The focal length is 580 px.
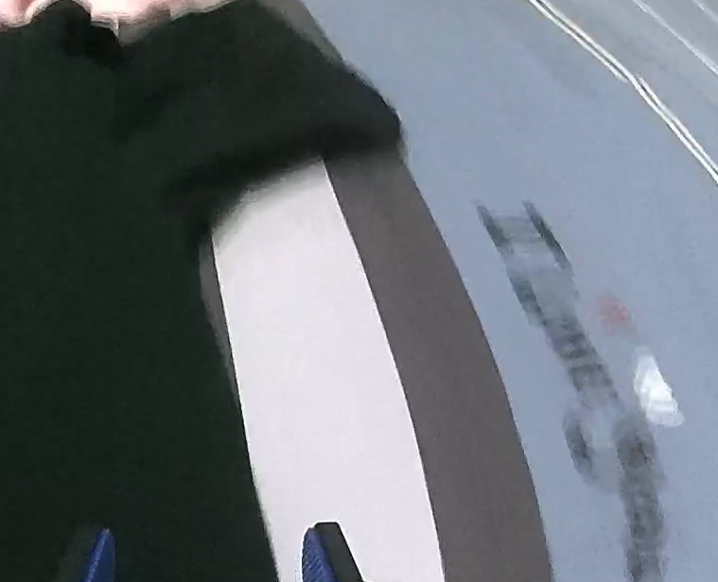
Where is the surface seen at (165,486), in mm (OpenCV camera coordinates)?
(-56, 57, 157)

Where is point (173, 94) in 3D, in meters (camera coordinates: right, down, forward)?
(-0.087, -0.102, 0.274)

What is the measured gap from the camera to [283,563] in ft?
0.49

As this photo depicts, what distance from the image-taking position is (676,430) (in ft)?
0.64

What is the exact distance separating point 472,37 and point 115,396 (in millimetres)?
327

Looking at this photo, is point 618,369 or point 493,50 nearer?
point 618,369

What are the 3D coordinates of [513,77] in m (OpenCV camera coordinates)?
(0.101, -0.133, 0.339)

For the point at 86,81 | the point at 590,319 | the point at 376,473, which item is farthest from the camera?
the point at 86,81

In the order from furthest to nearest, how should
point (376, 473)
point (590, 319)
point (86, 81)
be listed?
point (86, 81) > point (590, 319) > point (376, 473)

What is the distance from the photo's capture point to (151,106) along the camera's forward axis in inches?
10.57

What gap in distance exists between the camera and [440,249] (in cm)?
23.5

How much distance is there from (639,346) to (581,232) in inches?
2.37

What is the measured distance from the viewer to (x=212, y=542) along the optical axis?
0.490ft

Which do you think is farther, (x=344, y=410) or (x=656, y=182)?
(x=656, y=182)

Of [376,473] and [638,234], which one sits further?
[638,234]

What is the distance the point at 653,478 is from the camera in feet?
0.60

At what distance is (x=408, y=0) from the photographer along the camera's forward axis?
0.40 meters

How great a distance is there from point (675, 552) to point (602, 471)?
41mm

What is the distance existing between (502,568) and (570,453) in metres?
0.05

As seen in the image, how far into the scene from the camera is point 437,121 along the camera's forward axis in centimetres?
29.5

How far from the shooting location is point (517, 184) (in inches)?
10.63

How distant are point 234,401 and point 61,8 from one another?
0.33 metres

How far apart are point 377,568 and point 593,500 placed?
0.08m
